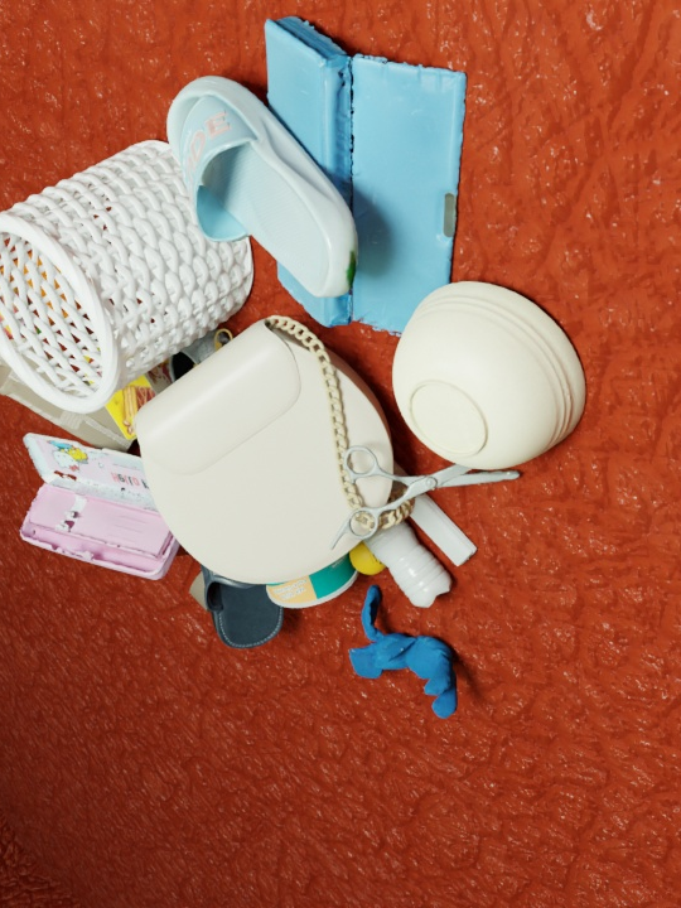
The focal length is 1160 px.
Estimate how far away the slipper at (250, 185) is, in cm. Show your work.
Edges: (176, 96), (346, 294)
Physical span across the line of sight ≈ 19.9 cm
Apparent span = √((346 - 176)² + (294 - 96)²) = 261 px
Depth = focal length × physical span / apparent span = 1160 × 19.9 / 261 = 88.4 cm
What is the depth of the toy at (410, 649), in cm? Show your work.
Edges: (361, 620), (457, 701)
Physical span across the line of sight ≈ 12.7 cm
Apparent span = √((457 - 361)² + (701 - 620)²) = 126 px
Depth = focal length × physical span / apparent span = 1160 × 12.7 / 126 = 116.9 cm
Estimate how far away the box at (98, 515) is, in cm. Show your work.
Edges: (28, 509), (179, 548)
Physical span across the line of sight ≈ 16.8 cm
Apparent span = √((179 - 28)² + (548 - 509)²) = 156 px
Depth = focal length × physical span / apparent span = 1160 × 16.8 / 156 = 124.9 cm
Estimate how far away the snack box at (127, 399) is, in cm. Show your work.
Edges: (69, 431), (168, 360)
Physical span across the line of sight ≈ 13.1 cm
Apparent span = √((168 - 69)² + (431 - 360)²) = 122 px
Depth = focal length × physical span / apparent span = 1160 × 13.1 / 122 = 124.6 cm
